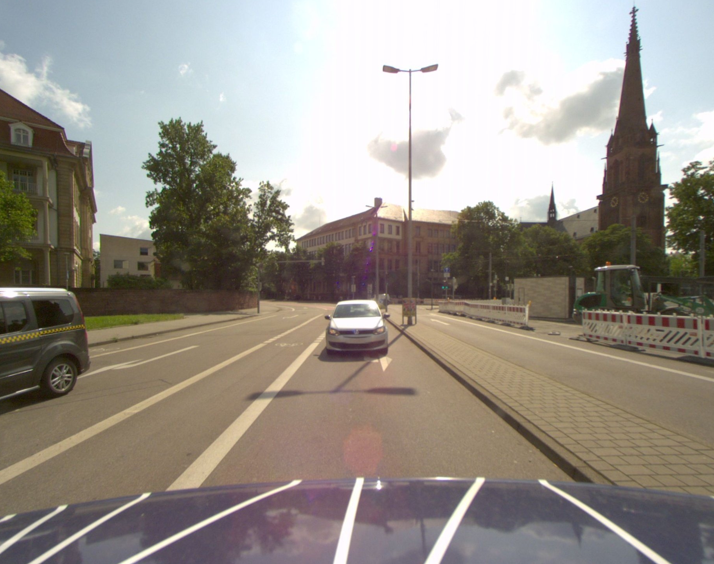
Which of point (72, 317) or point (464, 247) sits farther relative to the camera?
point (464, 247)

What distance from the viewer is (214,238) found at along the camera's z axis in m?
38.6

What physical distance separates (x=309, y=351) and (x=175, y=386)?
4.58 metres

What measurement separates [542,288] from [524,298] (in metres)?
1.42

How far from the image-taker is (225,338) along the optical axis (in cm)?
1501

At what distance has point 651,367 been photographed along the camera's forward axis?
826cm

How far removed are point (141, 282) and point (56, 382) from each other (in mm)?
27983

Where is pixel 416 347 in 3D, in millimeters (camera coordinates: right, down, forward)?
(1788, 1946, 10491)

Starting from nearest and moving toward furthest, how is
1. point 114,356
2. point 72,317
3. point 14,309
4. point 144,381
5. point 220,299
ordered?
point 14,309 → point 72,317 → point 144,381 → point 114,356 → point 220,299

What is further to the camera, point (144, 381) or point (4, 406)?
point (144, 381)

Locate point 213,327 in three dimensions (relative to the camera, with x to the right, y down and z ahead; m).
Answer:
(-8.52, 2.72, 21.20)

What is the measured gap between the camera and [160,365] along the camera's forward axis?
917cm

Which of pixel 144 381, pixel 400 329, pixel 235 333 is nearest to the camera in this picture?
pixel 144 381

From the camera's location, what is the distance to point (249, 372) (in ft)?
26.7

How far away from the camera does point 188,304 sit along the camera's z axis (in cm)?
3394

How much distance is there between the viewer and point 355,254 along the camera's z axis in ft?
245

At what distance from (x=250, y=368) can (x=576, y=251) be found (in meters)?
76.4

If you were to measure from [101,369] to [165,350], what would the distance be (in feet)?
9.79

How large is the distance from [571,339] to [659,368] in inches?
223

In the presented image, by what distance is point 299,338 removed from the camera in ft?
47.9

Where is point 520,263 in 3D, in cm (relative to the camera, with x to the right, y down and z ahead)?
(3136, -334, 6798)

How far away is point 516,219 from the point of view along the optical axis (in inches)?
2772

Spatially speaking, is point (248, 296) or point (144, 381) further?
point (248, 296)
